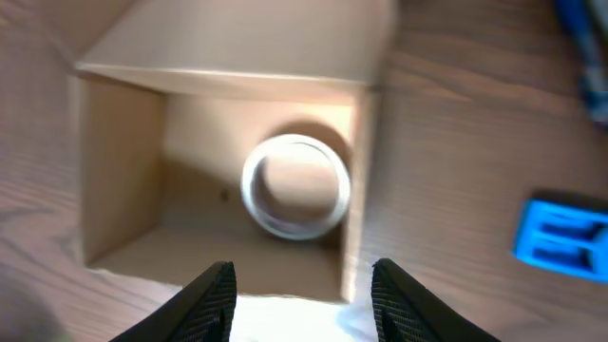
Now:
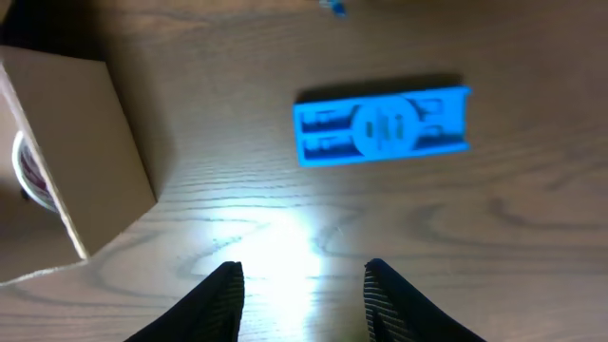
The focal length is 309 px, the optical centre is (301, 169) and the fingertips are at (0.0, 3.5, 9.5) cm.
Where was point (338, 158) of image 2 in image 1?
[562, 265]
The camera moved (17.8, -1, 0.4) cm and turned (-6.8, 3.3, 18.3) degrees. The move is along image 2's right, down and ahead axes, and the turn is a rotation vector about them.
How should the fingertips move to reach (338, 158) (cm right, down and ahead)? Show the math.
Same point in image 1: (562, 265)
Lens distortion: small
With the camera's turn undone = (562, 265) rotated by (6.8, -3.3, -18.3) degrees = (540, 145)
Shift in x = 540 - 338 = 202 px
Pixels from centre = 540 - 301 = 239 px
Depth = (focal length * move right - pixels from centre * move ahead) / shift = (309 * 17.8 - 239 * 0.4) / 202 = (5500.2 - 95.6) / 202 = 5404.6 / 202 = 26.8 cm
Right of the camera = (x - centre x) * depth / focal length = (338 - 301) * 26.8 / 309 = 3.2 cm
Down from the camera = (y - centre y) * depth / focal length = (158 - 169) * 26.8 / 309 = -1.0 cm
Offset = (right, down, depth) - fingertips = (3.2, -1.0, 26.8) - (0.0, 3.5, 9.5) = (3.2, -4.5, 17.3) cm
If I closed now, would that point be between the fingertips? no
